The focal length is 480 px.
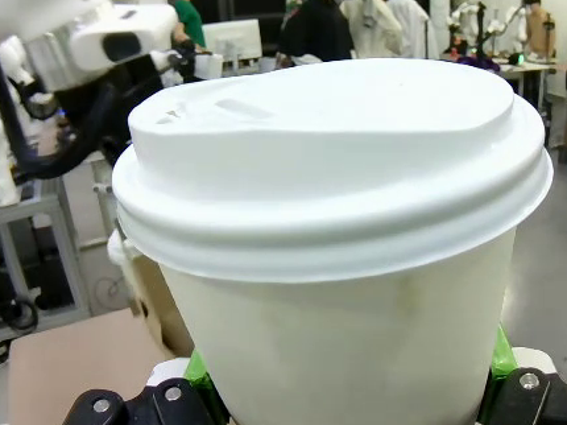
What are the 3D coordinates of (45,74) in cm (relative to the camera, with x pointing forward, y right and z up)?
(34.4, -19.4, 10.8)

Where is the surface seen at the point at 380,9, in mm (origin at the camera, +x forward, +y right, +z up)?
(3077, 655, 1400)

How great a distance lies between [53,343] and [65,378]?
0.378ft

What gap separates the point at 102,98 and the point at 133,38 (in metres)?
0.058

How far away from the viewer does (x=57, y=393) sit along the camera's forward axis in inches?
28.09

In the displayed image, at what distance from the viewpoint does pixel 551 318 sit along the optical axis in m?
2.023

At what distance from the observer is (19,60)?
6.146 feet

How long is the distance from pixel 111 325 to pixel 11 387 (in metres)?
0.241

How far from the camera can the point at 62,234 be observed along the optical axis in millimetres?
1997

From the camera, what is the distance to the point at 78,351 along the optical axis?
81.5cm

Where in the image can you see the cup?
(336,314)

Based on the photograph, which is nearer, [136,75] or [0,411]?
[136,75]

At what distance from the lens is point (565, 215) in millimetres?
2970

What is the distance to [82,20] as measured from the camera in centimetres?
32.8

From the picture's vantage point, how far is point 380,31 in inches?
123.46

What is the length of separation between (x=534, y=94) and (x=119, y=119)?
5.280 metres
